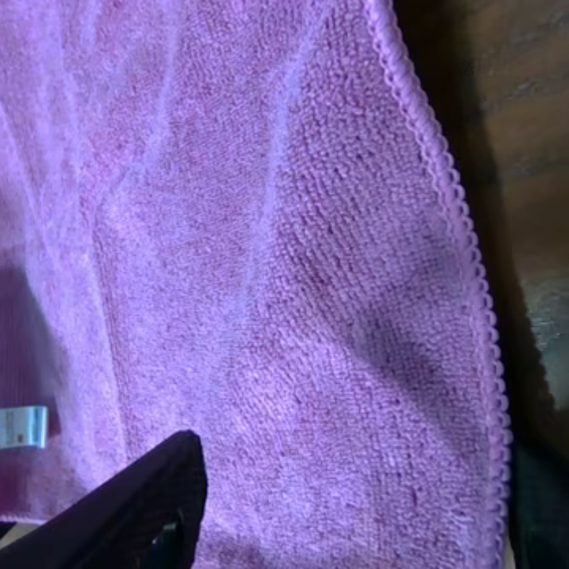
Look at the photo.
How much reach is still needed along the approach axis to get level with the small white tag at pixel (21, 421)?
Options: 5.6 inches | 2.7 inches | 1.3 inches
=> 5.6 inches
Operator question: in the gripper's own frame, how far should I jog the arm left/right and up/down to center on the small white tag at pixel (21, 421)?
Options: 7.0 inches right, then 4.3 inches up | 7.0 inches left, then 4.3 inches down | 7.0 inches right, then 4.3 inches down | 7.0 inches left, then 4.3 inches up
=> 7.0 inches left, then 4.3 inches down
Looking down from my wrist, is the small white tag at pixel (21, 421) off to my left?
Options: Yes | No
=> Yes
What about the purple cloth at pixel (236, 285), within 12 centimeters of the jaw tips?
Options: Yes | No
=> Yes
